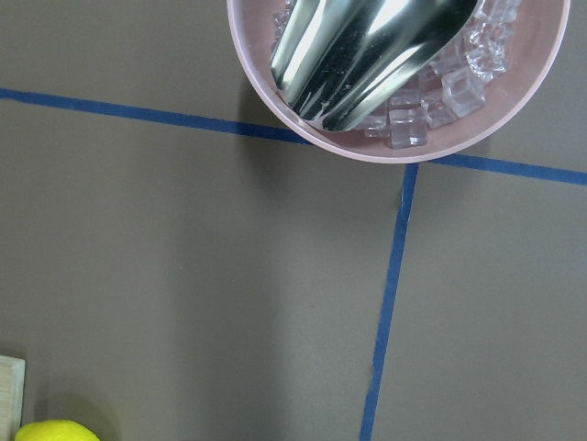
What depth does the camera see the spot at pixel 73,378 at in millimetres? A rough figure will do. 381mm.
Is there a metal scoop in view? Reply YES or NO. YES.
